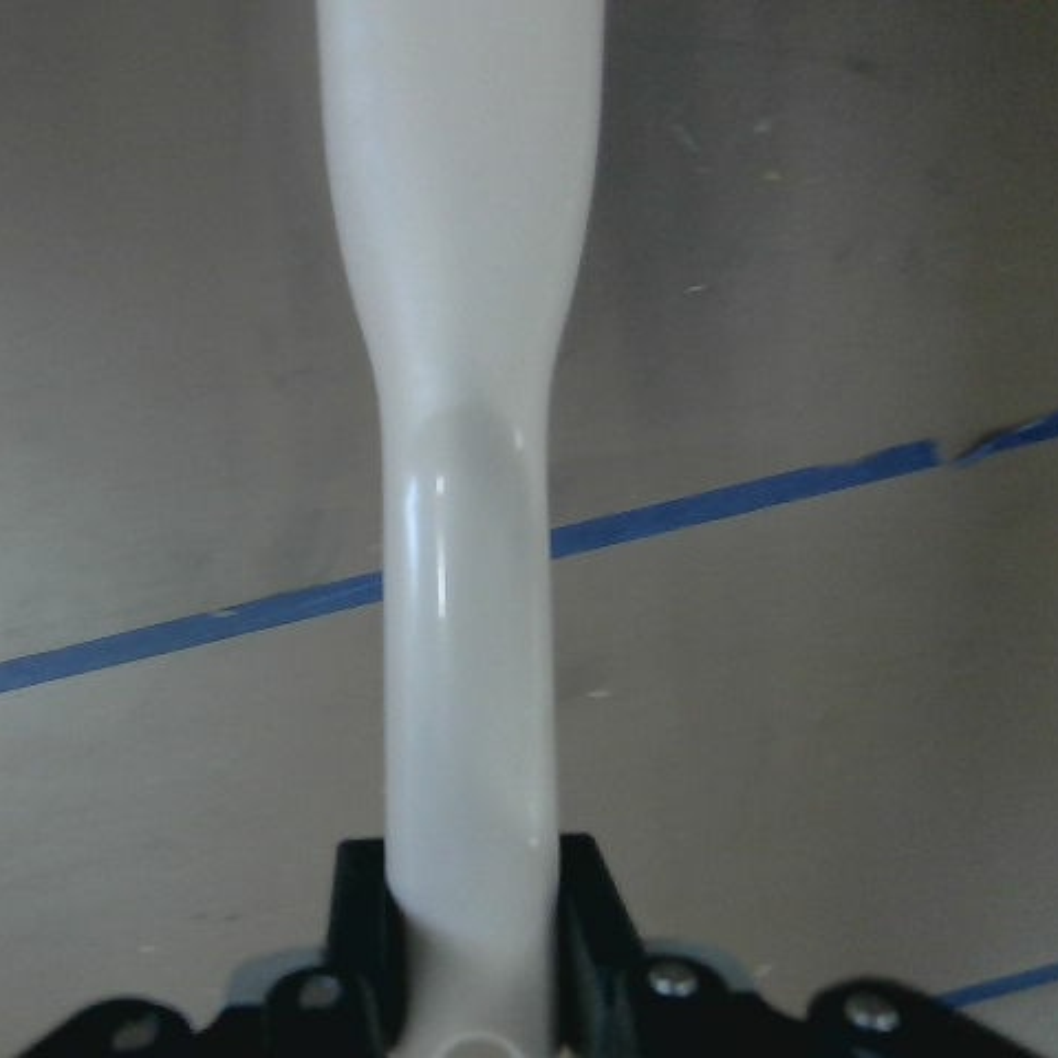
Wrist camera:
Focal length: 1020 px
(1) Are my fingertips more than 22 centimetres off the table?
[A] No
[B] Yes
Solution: [A]
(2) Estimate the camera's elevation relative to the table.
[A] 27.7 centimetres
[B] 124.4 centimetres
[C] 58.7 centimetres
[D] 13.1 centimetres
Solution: [A]
